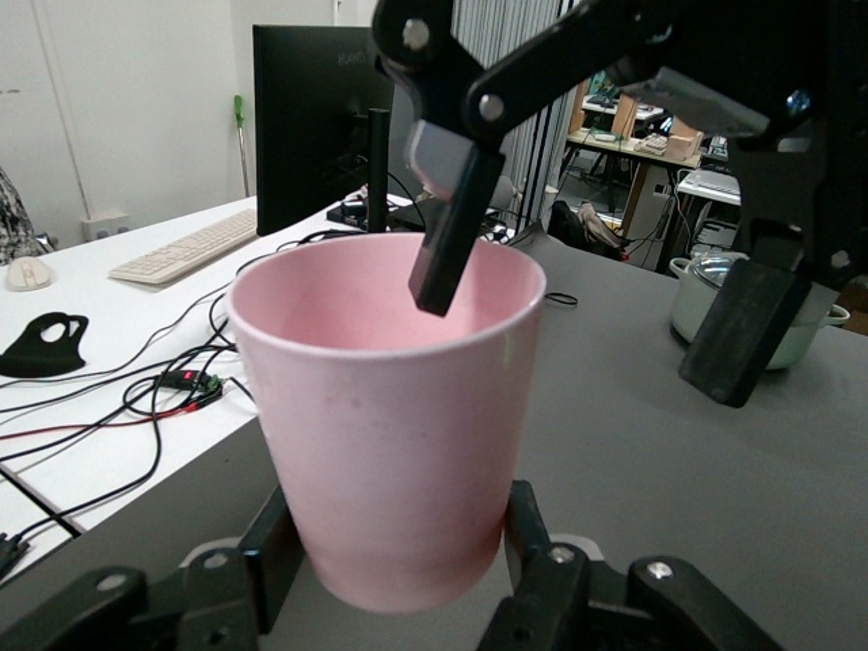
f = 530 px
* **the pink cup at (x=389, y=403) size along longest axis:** 9 cm.
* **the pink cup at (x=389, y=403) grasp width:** 6 cm.
